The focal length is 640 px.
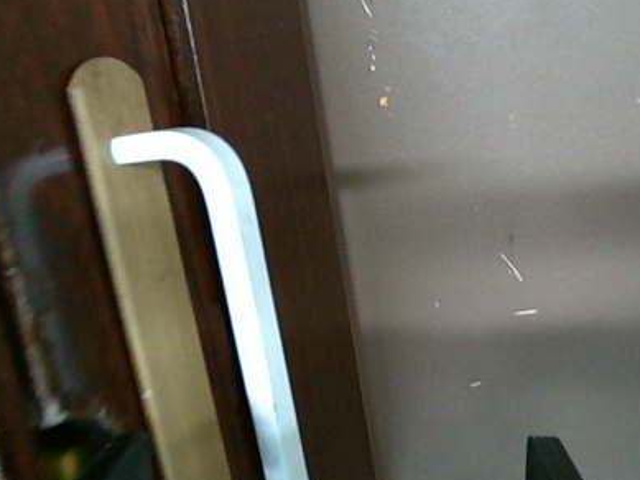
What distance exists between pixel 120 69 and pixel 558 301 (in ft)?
0.73

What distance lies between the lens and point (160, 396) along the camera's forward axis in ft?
0.59

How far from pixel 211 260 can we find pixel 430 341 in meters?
0.16

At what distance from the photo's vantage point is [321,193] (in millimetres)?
308

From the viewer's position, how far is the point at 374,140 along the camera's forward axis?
311 millimetres

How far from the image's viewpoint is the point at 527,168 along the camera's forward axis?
28.9cm

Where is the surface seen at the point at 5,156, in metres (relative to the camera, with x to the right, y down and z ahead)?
(-0.068, -0.018, 0.144)

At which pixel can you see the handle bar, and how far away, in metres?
(252, 352), 0.175 metres

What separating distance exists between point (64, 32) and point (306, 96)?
0.487 feet

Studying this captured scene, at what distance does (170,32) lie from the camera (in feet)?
0.67

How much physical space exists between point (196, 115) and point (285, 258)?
7.5 centimetres

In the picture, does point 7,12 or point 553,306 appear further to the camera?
point 553,306

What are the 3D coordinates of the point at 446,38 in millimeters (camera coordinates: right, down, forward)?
(59, -93, 286)

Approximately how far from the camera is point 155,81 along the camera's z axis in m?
0.20

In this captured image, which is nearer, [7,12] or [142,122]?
[7,12]

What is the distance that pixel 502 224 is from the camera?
0.30 metres

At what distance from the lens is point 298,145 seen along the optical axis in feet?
0.94

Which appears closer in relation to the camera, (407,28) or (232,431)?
(232,431)
